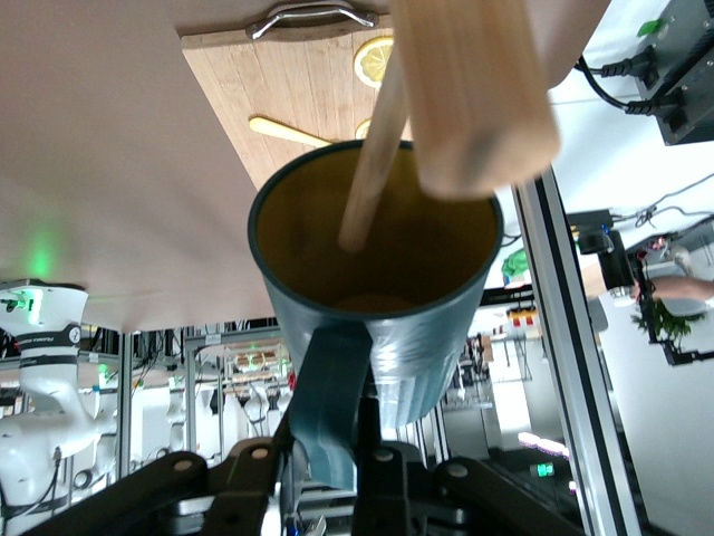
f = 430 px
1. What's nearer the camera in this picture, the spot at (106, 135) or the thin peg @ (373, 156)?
thin peg @ (373, 156)
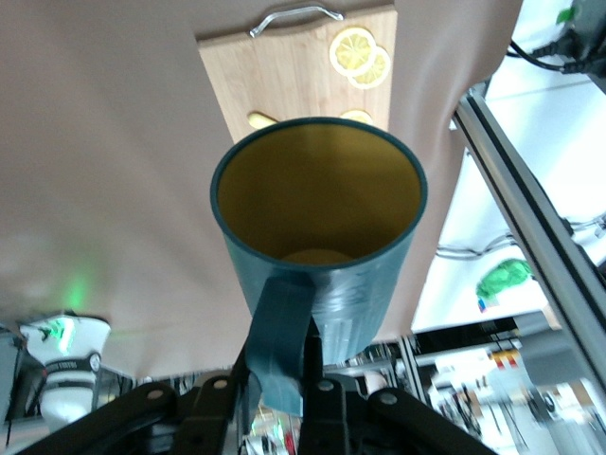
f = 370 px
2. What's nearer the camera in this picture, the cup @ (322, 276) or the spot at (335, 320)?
cup @ (322, 276)
